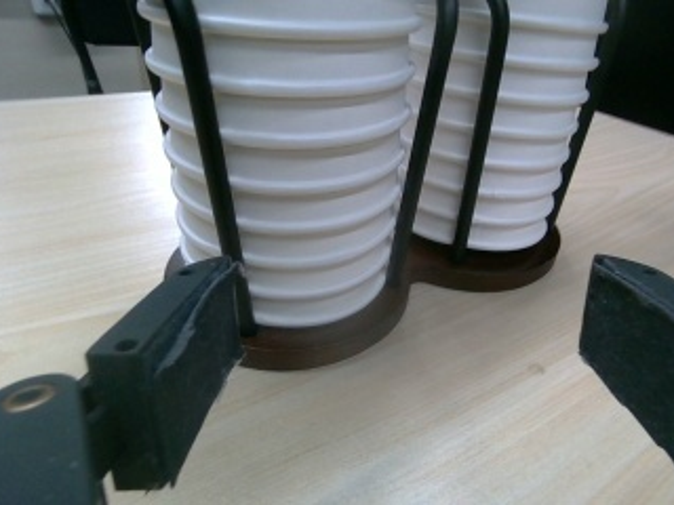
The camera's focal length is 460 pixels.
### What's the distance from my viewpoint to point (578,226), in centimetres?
28.0

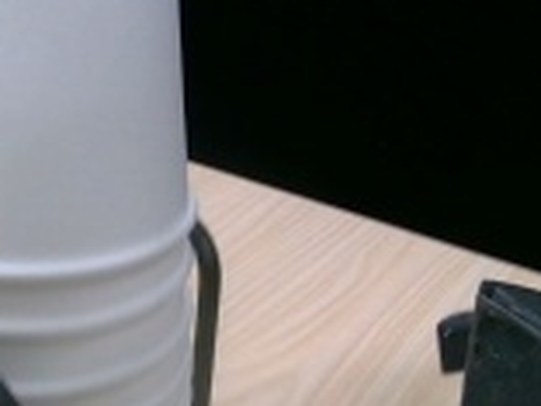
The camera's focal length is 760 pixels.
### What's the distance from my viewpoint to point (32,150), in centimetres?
15.4

